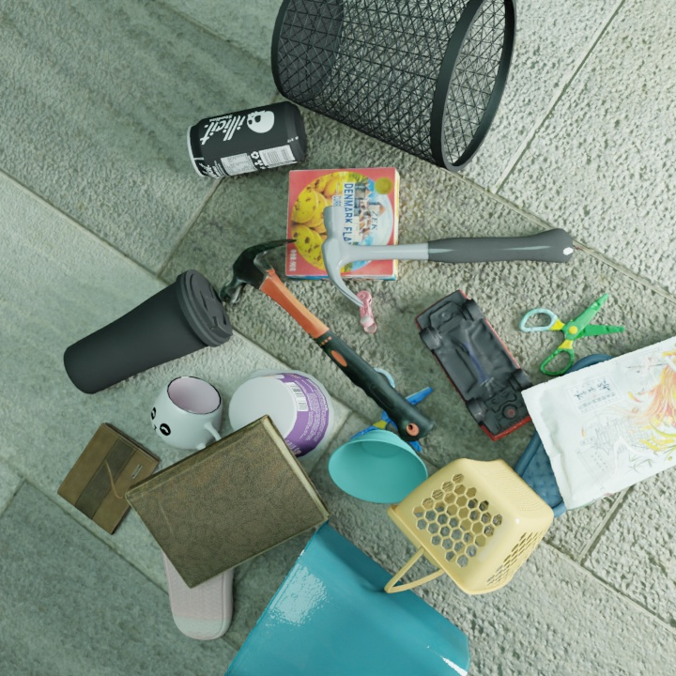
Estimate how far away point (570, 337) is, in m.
1.055
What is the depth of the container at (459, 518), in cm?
96.2
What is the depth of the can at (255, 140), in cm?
114.8
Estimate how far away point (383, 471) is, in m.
1.037
